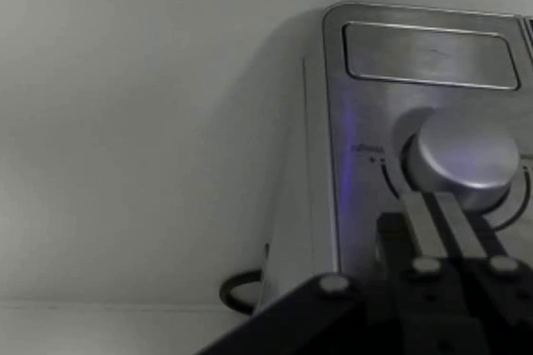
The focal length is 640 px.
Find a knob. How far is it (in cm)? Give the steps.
Position in the image: (462, 153)
Endpoints: (415, 134), (514, 176)
Size in the image = √((514 - 415)² + (176 - 134)²) = 108 px
Actual size ≈ 2.9 cm
Depth = focal length · actual size / size in the image = 640 · 2.9 / 108 = 17.2 cm
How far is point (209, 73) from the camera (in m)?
0.274
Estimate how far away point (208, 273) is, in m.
0.420
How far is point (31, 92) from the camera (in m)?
0.280
